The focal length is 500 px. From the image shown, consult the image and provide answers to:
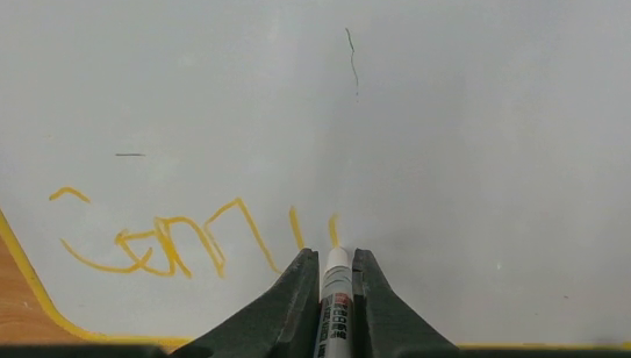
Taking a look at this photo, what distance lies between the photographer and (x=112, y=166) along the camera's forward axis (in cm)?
19.7

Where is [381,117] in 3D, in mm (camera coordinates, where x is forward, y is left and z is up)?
(168, -23, 20)

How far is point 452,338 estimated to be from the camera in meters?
0.216

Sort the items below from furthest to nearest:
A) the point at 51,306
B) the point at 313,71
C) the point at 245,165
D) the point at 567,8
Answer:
the point at 51,306, the point at 245,165, the point at 313,71, the point at 567,8

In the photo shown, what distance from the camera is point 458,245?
19.0cm

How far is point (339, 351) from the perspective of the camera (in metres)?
0.097

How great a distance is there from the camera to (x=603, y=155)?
0.529ft

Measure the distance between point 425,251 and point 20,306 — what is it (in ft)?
0.787

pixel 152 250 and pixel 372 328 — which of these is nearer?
pixel 372 328

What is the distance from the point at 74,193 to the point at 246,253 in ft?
0.236

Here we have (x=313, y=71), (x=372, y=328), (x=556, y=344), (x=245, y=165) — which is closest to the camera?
(x=372, y=328)

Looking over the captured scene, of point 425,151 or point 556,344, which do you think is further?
point 556,344

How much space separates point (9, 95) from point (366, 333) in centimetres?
16.5

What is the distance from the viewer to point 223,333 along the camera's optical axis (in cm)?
8.8

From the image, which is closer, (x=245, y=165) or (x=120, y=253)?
(x=245, y=165)

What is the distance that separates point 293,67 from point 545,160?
3.58 inches

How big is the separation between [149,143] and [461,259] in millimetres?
127

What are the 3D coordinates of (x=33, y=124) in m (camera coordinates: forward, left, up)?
(0.193, 0.103, 0.020)

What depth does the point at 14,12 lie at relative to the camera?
0.561 ft

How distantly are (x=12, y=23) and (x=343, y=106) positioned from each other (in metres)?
0.111

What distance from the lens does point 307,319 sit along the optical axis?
0.339 feet

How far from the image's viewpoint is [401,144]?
17.2 centimetres

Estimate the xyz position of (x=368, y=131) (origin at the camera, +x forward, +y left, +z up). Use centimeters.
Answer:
(17.1, -1.9, 1.6)
